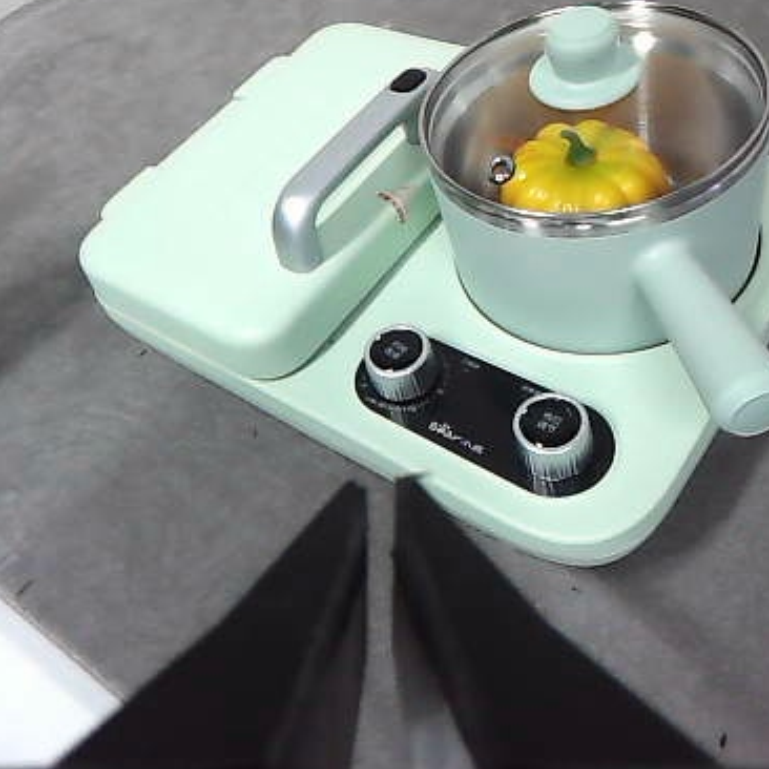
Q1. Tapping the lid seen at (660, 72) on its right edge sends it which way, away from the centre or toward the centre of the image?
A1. toward the centre

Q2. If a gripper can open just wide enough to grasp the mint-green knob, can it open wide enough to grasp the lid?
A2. no

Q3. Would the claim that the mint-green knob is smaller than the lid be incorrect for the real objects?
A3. no

